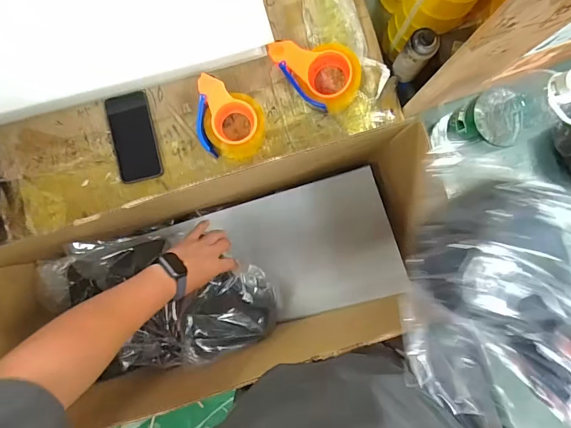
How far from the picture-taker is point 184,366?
2.229 feet

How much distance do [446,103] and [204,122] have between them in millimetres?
497

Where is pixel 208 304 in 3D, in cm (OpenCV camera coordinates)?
(-14.6, 17.2, 69.8)

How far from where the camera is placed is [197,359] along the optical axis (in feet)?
2.258

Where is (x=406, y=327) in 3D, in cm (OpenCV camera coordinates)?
(13.7, 12.9, 41.7)

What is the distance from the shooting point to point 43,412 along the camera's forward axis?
29.3cm

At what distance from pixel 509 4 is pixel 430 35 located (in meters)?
0.237

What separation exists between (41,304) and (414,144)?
807mm

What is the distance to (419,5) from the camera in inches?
23.80

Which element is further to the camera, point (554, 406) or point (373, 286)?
point (373, 286)

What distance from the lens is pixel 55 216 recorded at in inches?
26.23

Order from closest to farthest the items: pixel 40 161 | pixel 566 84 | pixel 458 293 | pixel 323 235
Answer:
pixel 458 293 < pixel 566 84 < pixel 40 161 < pixel 323 235

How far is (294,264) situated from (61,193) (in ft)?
1.582

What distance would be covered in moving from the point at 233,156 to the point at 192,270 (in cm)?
22.1

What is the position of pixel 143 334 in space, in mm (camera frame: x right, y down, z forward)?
(-295, 251, 760)

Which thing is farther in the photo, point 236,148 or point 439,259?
point 236,148

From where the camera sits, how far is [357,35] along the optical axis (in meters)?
0.674

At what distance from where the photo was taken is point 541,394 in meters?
0.386

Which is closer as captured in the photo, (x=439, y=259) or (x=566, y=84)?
(x=439, y=259)

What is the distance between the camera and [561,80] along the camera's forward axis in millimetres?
464

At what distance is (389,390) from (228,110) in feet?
1.622

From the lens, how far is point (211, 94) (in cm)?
63.6

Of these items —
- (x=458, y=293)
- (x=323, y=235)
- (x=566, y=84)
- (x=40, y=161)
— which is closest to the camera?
(x=458, y=293)
